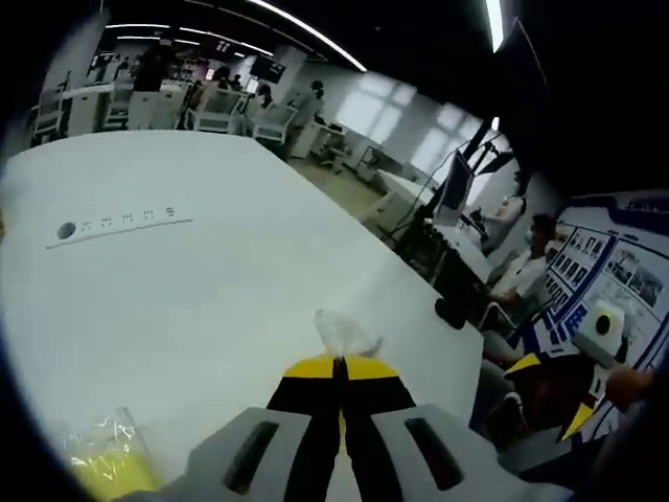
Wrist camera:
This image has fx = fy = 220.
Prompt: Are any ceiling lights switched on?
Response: Yes, there are bright strip lights on the ceiling.

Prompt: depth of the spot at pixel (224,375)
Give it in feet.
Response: 0.6 ft

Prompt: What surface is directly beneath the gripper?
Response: A white tabletop.

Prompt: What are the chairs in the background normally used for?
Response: They are normally used for sitting on.

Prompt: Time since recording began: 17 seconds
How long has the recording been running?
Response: The recording has been running for 17 seconds.

